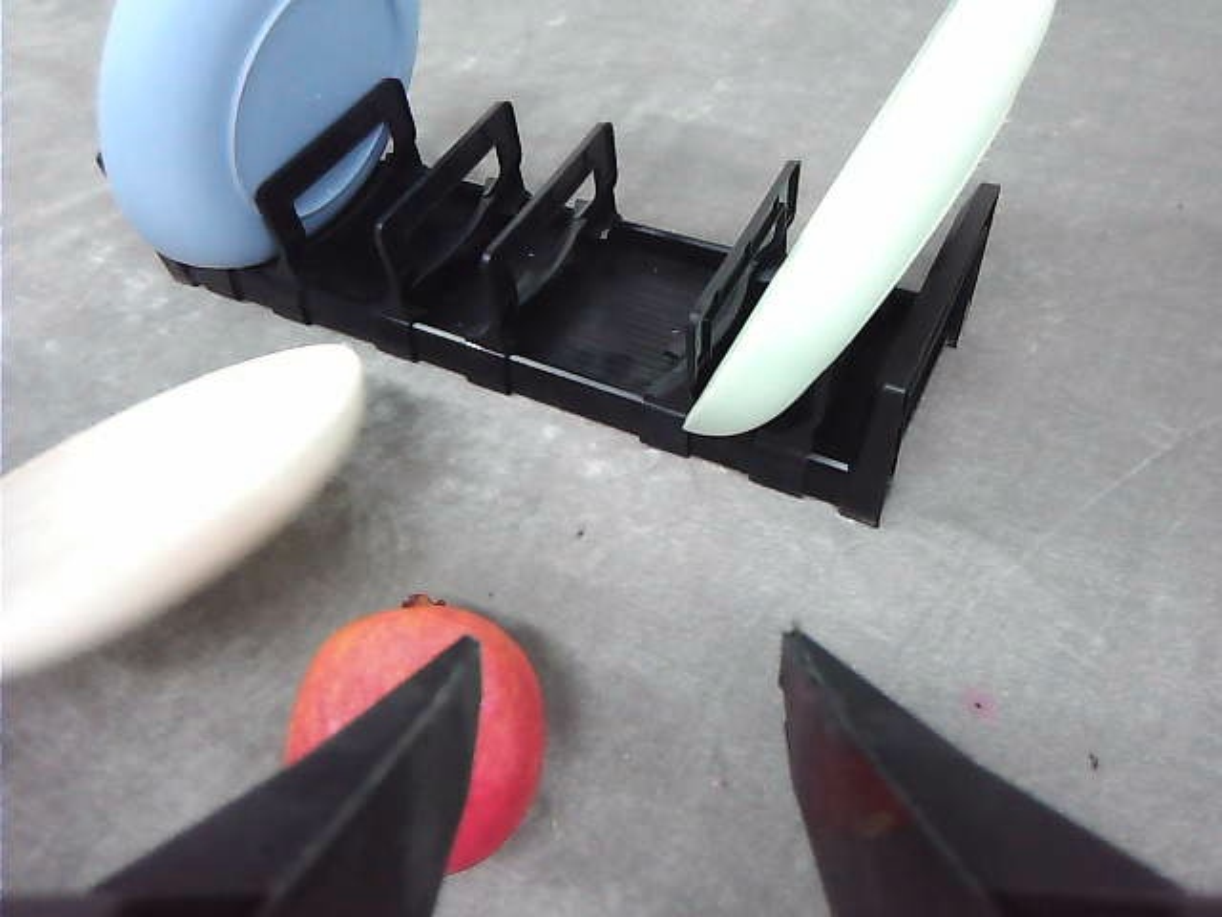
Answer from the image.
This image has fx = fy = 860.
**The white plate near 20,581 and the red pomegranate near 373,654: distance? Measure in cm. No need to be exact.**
~13cm

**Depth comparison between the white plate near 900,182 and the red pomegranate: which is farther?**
It would be the red pomegranate.

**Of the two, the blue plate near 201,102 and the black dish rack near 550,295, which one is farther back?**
The black dish rack lies farther out.

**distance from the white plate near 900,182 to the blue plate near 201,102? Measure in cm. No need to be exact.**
approx 27cm

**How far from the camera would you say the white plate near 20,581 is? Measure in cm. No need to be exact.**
I'd estimate 28cm.

